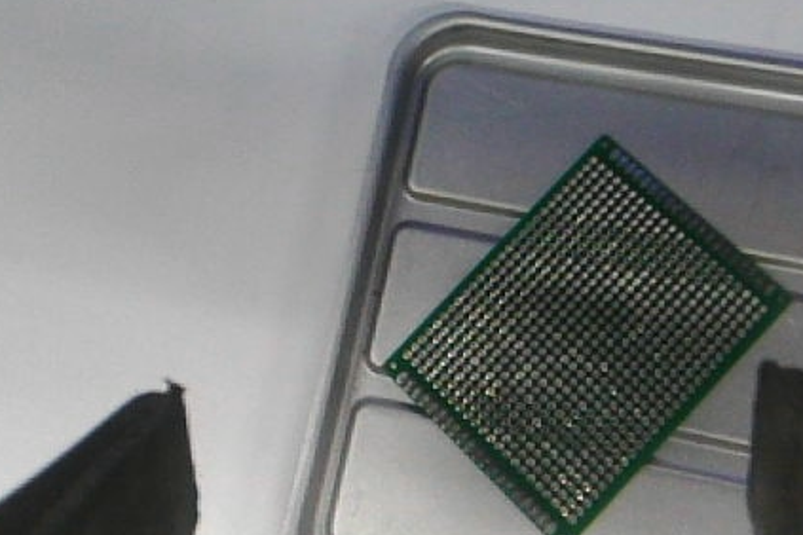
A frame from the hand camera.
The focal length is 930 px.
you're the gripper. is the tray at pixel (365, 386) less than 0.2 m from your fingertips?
yes
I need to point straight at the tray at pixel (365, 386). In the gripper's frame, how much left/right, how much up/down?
left: 0.024 m / down: 0.049 m
